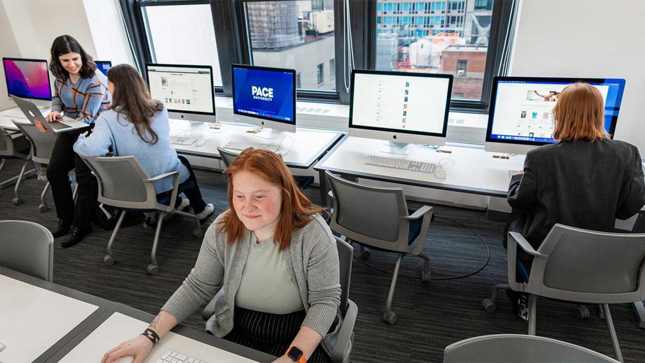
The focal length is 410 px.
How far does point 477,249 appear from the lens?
9.61 ft

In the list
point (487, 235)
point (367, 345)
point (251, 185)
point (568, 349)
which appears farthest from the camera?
point (487, 235)

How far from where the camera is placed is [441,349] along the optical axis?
6.87 ft

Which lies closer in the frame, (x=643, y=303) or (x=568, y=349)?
(x=568, y=349)

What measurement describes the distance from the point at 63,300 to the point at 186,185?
1634 millimetres

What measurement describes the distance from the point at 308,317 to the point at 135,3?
426cm

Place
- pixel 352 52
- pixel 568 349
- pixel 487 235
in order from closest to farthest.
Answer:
1. pixel 568 349
2. pixel 487 235
3. pixel 352 52

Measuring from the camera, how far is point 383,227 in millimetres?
2189

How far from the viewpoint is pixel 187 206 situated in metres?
3.54

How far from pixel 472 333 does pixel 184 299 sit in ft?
5.06

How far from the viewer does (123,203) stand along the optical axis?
8.81 ft

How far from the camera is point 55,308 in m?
1.38

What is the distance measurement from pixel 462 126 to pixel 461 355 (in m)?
2.36

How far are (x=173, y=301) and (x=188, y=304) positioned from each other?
0.05 m

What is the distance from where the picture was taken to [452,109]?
11.7 feet

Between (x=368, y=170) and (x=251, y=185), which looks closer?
(x=251, y=185)

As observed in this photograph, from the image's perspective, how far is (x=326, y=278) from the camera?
1.36 metres

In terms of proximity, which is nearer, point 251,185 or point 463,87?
point 251,185

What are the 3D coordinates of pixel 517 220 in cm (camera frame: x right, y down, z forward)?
(101, 20, 214)

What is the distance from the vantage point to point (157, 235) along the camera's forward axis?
9.25 feet

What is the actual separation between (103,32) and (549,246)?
4.46 meters

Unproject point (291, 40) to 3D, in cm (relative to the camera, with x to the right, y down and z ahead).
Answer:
(-29, -133, 393)

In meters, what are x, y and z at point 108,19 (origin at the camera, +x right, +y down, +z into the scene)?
(-2.22, -1.68, 4.30)
